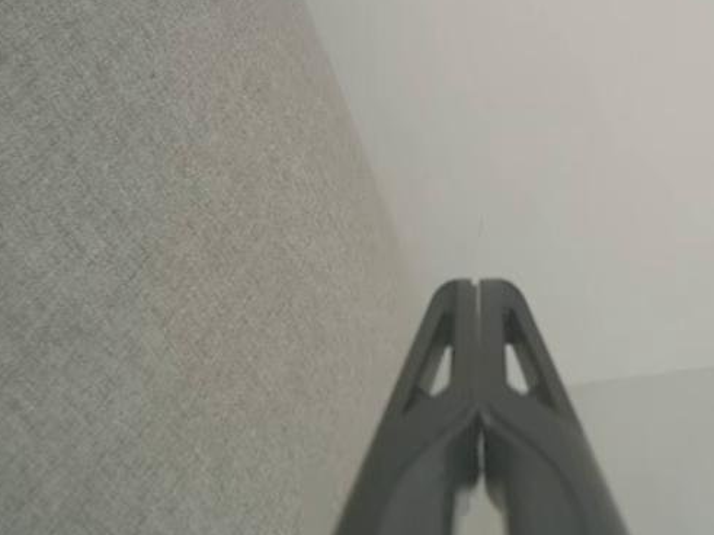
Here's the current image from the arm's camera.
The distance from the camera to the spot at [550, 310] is 75.7 centimeters.
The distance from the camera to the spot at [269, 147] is 31.5 centimeters.
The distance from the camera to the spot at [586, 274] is 73.3 centimeters.
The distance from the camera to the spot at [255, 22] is 33.1 centimeters.
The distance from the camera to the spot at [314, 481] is 31.4 centimeters.
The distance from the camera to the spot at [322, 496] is 31.7 centimeters.
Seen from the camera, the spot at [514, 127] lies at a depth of 64.5 centimeters.
